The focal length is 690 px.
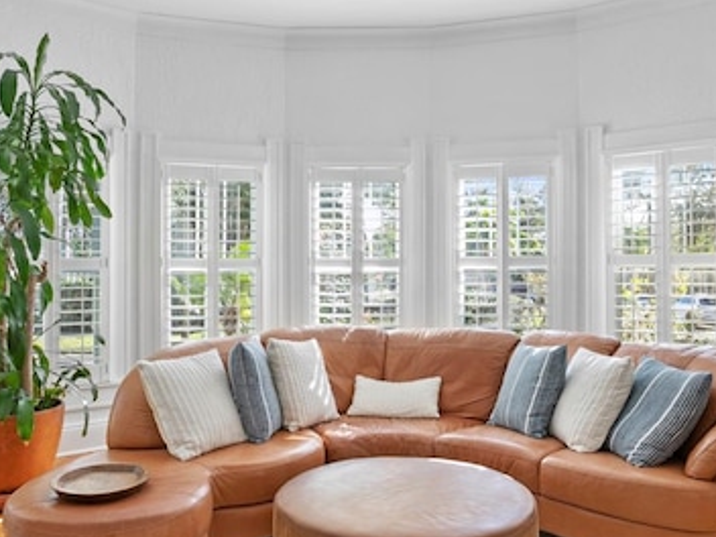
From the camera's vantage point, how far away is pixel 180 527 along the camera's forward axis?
2465 mm

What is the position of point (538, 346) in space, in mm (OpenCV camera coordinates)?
(997, 432, 3793)

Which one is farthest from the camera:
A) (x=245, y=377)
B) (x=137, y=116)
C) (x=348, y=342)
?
(x=137, y=116)

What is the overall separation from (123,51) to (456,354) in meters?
3.11

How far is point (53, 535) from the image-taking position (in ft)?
7.62

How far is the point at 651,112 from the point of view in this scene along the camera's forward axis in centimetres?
457

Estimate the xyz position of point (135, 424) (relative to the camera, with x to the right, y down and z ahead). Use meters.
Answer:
(-1.06, 0.74, 3.29)

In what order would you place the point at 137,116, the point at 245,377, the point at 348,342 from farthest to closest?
the point at 137,116, the point at 348,342, the point at 245,377

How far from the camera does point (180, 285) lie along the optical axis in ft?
16.3

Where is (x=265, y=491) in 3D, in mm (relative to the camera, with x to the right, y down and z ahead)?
(-403, 973, 3020)

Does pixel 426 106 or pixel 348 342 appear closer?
pixel 348 342

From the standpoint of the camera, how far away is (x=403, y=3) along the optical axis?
4600mm

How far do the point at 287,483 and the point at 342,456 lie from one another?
0.67 meters

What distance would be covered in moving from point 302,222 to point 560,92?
209cm

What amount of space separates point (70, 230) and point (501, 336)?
2890mm

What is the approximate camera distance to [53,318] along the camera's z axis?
14.9ft

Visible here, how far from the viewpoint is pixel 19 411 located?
11.5 ft

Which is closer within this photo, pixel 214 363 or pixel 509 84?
pixel 214 363

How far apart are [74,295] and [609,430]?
11.2 ft

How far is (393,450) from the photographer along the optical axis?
136 inches

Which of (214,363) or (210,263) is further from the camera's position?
(210,263)

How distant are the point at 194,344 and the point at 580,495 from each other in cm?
207

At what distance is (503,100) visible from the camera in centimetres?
501
